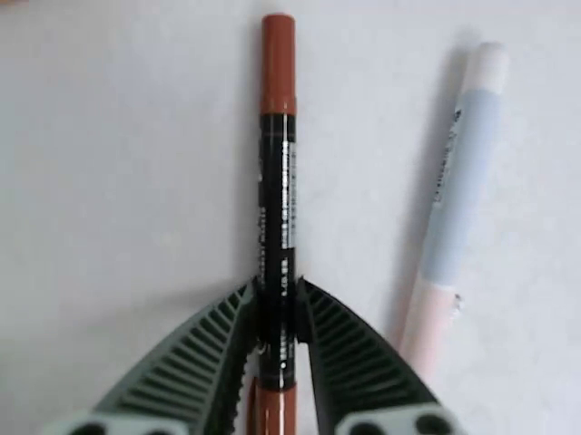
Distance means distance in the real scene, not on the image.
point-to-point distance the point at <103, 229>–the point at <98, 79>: 0.048 m
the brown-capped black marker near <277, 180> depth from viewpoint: 0.132 m
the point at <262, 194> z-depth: 0.134 m
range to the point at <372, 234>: 0.142 m
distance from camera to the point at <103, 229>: 0.137 m
